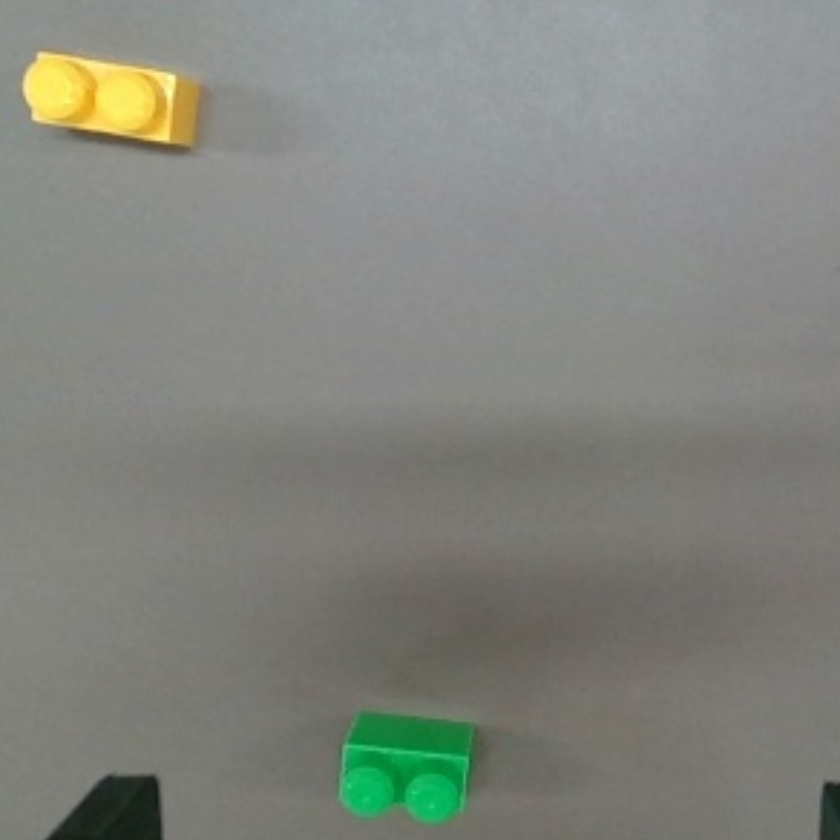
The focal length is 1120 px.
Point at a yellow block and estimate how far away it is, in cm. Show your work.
Position in the image: (87, 96)
Edge pixels: (104, 135), (116, 64)
Size in the image = sqrt((116 - 104)^2 + (135 - 64)^2) = 72 px
Physical size: about 3.2 cm
Distance = focal length * physical size / size in the image = 1120 * 3.2 / 72 = 49.8 cm
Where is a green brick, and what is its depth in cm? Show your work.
Position in the image: (407, 760)
Edge pixels: (344, 761), (467, 775)
Size in the image = sqrt((467 - 344)^2 + (775 - 761)^2) = 124 px
Physical size: about 6.2 cm
Distance = focal length * physical size / size in the image = 1120 * 6.2 / 124 = 56.0 cm
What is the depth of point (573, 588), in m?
0.579
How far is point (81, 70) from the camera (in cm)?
48.9
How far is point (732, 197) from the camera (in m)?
0.547
